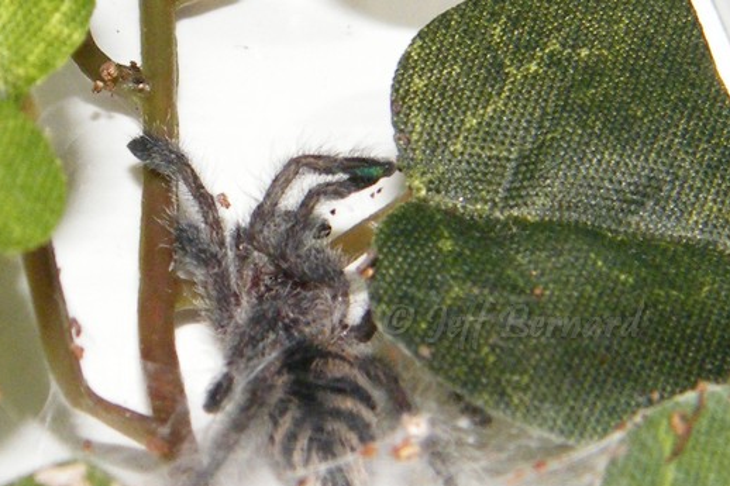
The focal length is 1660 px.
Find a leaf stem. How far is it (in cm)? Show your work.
Pixel: (69, 354)
Opposite edges: (24, 255), (147, 447)
Apparent size = √((147 - 24)² + (447 - 255)²) = 228 px
Actual size ≈ 1.3 cm
Depth = focal length × actual size / apparent size = 1660 × 1.3 / 228 = 9.5 cm
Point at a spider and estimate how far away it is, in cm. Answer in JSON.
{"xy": [289, 327], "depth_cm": 10.0}
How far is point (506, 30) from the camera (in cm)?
9.2
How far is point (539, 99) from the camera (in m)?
0.09
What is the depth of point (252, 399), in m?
0.09
